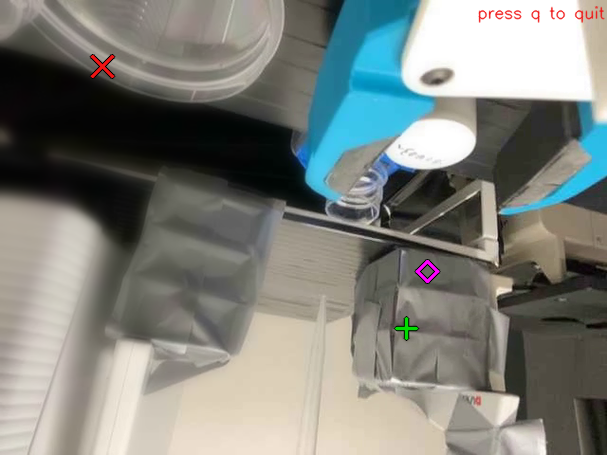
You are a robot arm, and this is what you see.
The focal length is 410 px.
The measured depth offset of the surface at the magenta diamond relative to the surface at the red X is 18.5 cm.
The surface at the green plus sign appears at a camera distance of 33.5 cm.
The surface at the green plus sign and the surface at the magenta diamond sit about 5.4 cm from each other.
